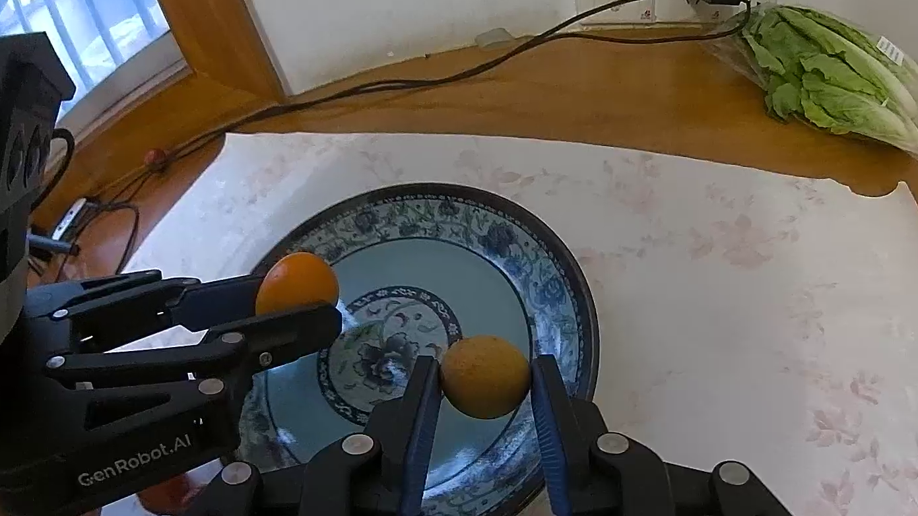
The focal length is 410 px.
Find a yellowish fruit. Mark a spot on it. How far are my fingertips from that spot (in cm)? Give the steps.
Where the fingertips would meet: pixel (491, 376), depth ~ 12.9 cm
Yellowish fruit: pixel (485, 375), depth ~ 11.4 cm
Ahead = object depth - fingertip depth = 11.4 - 12.9 = -1.5 cm
Right of the fingertips ~ -0.2 cm
Down from the fingertips ~ -0.5 cm
Straight-line distance = sqrt(ahead**2 + right**2 + down**2) = sqrt((-1.5)**2 + (-0.2)**2 + (-0.5)**2) = 1.6 cm
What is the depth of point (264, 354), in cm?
11.5
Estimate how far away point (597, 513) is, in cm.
6.6
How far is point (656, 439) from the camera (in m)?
0.13
